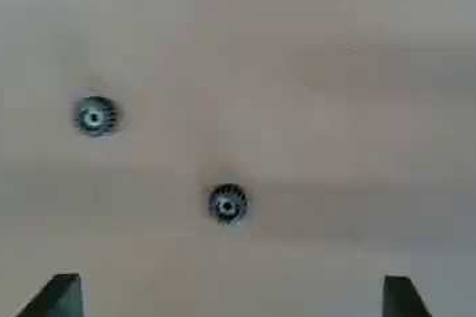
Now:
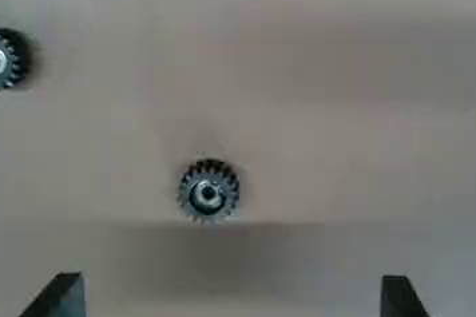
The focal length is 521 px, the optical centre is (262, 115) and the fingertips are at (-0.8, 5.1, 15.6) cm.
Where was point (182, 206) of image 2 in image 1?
[210, 215]
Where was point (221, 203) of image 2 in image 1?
[236, 212]
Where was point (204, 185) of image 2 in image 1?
[225, 201]
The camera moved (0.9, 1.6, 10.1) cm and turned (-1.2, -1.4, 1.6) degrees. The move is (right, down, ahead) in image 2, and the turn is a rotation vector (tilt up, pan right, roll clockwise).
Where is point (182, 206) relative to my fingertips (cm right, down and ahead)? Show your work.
In image 1: (210, 215)
Lens distortion: small
Corrected for the turn = (210, 215) rotated by (1.2, 1.4, -1.6) degrees = (226, 205)
Shift in x = 226 - 182 = 44 px
Pixels from centre = 226 - 262 = -36 px
Depth = (focal length * move right - pixels from centre * move ahead) / shift = (521 * 0.9 - (-36) * 10.1) / 44 = (468.9 - (-363.6)) / 44 = 832.5 / 44 = 18.9 cm
Right of the camera = (x - centre x) * depth / focal length = (182 - 262) * 18.9 / 521 = -2.9 cm
Down from the camera = (y - centre y) * depth / focal length = (206 - 115) * 18.9 / 521 = 3.3 cm
Offset = (right, down, depth) - fingertips = (-2.9, 3.3, 18.9) - (-0.8, 5.1, 15.6) = (-2.1, -1.8, 3.3) cm
Is that point where the fingertips would close? no
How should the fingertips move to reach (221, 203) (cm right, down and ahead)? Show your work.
In image 1: (236, 212)
Lens distortion: small
Corrected for the turn = (236, 212) rotated by (1.2, 1.4, -1.6) degrees = (251, 201)
Shift in x = 251 - 221 = 30 px
Pixels from centre = 251 - 262 = -11 px
Depth = (focal length * move right - pixels from centre * move ahead) / shift = (521 * 0.9 - (-11) * 10.1) / 30 = (468.9 - (-111.1)) / 30 = 580 / 30 = 19.3 cm
Right of the camera = (x - centre x) * depth / focal length = (221 - 262) * 19.3 / 521 = -1.5 cm
Down from the camera = (y - centre y) * depth / focal length = (203 - 115) * 19.3 / 521 = 3.3 cm
Offset = (right, down, depth) - fingertips = (-1.5, 3.3, 19.3) - (-0.8, 5.1, 15.6) = (-0.7, -1.8, 3.7) cm
Is that point where the fingertips would close? no
